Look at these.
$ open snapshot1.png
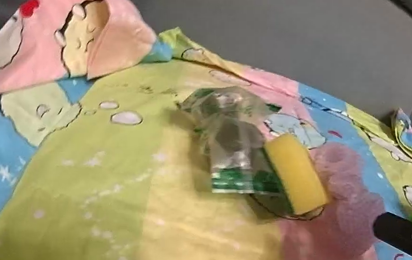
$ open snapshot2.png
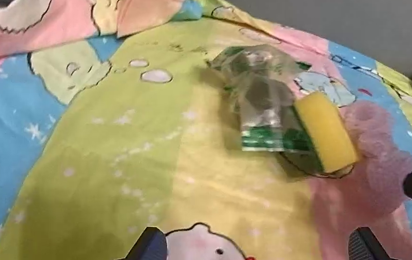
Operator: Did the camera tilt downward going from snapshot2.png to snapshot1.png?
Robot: no
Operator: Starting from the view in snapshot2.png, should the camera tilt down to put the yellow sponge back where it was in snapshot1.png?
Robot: no
